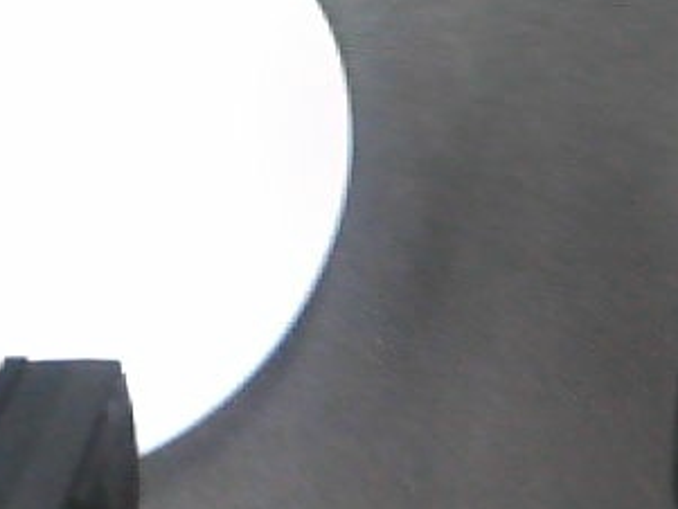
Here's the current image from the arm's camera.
the spot at pixel (28, 422) camera distance	10.4 centimetres
camera-to-plate seen at (25, 161) distance	33.7 centimetres
the spot at pixel (577, 102) depth estimate	33.4 centimetres
the spot at pixel (503, 429) range from camera	31.4 centimetres
the spot at pixel (530, 338) depth estimate	31.9 centimetres
